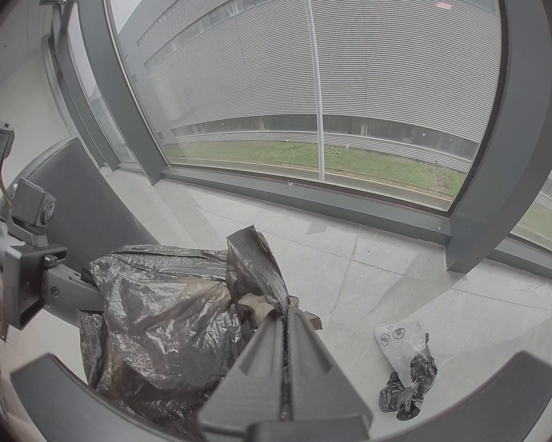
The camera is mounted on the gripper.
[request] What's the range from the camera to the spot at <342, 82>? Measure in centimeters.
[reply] 30.9 cm
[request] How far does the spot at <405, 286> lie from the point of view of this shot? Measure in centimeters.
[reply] 33.0 cm
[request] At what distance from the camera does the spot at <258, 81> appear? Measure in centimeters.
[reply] 39.6 cm
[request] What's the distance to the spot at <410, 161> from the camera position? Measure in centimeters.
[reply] 35.4 cm
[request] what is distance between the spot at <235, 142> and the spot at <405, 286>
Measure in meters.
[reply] 0.705 m
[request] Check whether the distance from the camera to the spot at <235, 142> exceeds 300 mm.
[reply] Yes
